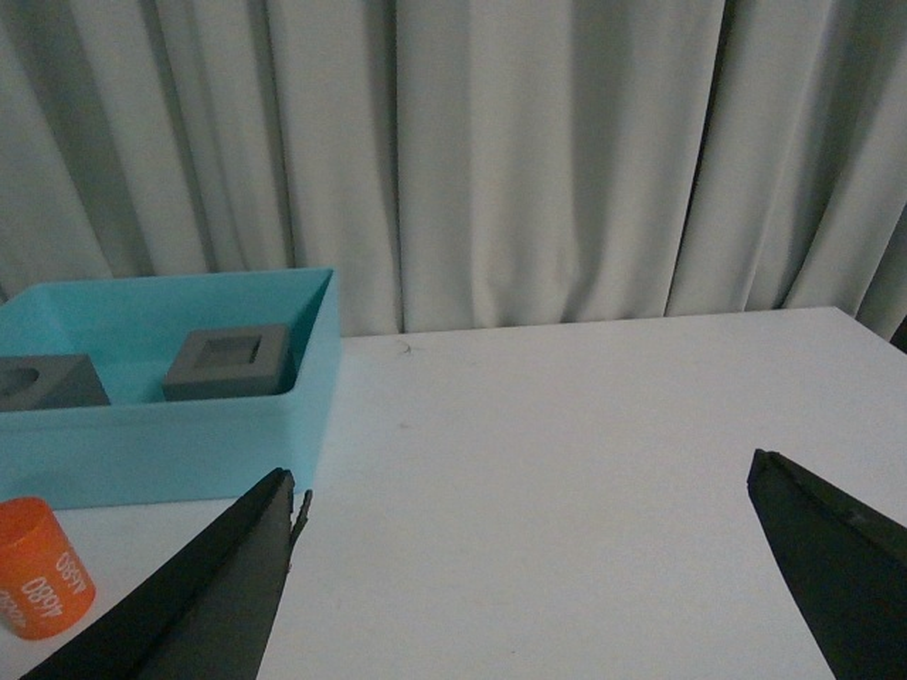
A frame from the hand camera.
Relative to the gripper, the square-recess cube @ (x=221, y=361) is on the left.
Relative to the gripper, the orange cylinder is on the left.
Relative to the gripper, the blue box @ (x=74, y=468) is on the left.
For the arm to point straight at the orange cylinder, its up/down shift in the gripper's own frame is two hundred twenty-five millimetres down.
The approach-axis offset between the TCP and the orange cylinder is one hundred forty-five millimetres.
